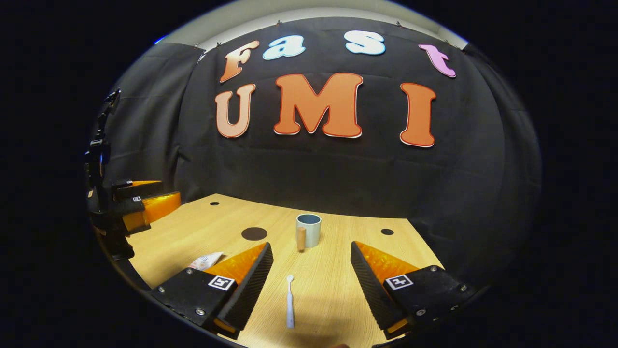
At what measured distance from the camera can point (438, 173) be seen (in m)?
0.476

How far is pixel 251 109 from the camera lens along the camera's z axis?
595 mm

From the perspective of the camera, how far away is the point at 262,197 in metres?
0.730

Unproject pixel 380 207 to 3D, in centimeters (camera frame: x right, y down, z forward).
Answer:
(29.8, 14.2, 59.5)

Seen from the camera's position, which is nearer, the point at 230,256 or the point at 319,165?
the point at 230,256

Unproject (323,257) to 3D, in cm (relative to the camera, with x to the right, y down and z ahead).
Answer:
(3.4, 23.3, 34.9)

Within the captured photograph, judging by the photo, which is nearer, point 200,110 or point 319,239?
point 319,239

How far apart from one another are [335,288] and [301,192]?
0.477 m

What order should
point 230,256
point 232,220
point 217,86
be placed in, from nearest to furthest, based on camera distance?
point 230,256, point 232,220, point 217,86

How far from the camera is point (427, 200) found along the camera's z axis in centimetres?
52.3

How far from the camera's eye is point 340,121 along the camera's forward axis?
0.527 m

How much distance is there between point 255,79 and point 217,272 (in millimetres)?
778

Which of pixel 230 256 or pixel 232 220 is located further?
pixel 232 220

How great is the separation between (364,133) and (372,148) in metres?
0.070

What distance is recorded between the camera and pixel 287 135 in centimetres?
59.8

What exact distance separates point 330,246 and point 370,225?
0.208 m

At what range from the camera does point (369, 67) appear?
0.421 meters

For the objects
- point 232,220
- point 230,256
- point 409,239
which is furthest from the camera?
point 232,220

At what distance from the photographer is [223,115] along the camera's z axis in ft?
2.127

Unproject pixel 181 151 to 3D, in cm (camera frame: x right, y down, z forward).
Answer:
(-75.7, -17.7, 65.5)

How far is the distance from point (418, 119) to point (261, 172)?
0.721 metres

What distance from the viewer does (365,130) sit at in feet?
1.694

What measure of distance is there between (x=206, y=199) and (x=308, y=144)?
595 millimetres
